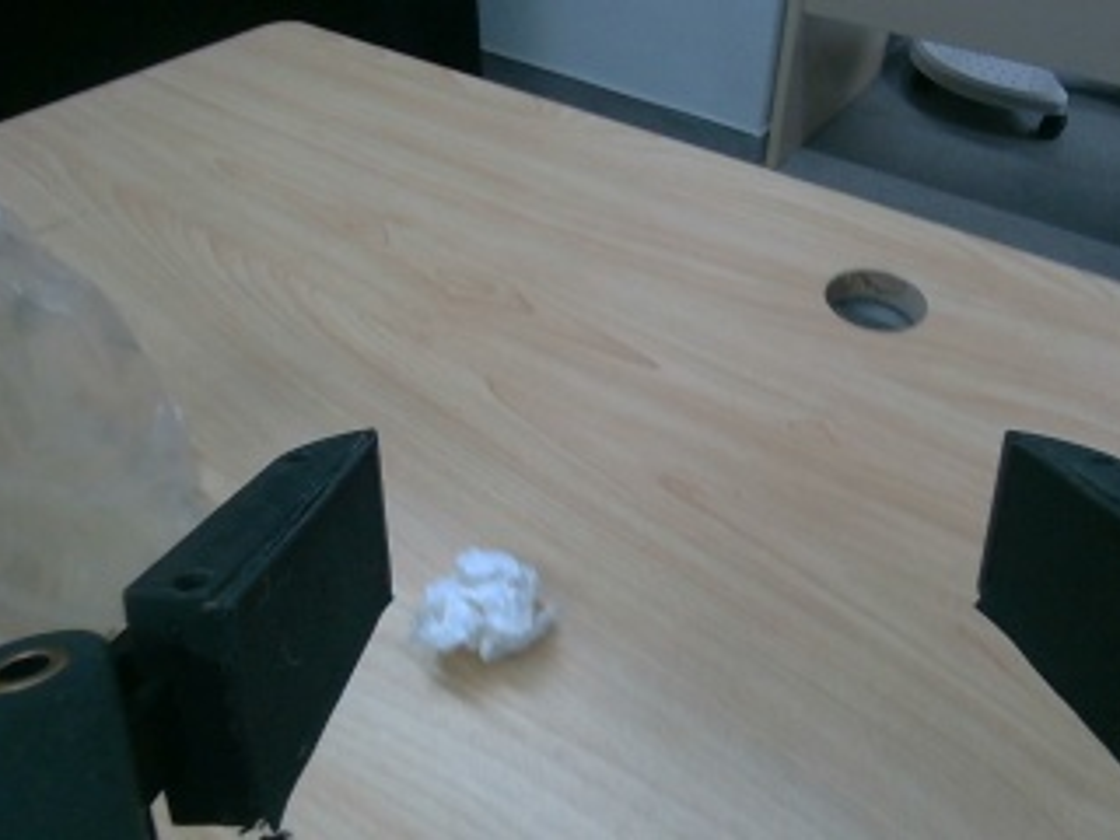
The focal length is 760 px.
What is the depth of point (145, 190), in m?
0.444
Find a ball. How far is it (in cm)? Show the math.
Pixel: (481, 607)
Edge pixels: (421, 605), (544, 605)
Size in the image = 544 - 421 = 123 px
Physical size ≈ 3.8 cm
Depth = focal length × physical size / size in the image = 760 × 3.8 / 123 = 23.5 cm
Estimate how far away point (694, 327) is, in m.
0.356
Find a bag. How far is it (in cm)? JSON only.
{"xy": [36, 435], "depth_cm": 20.4}
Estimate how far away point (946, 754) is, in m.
0.225
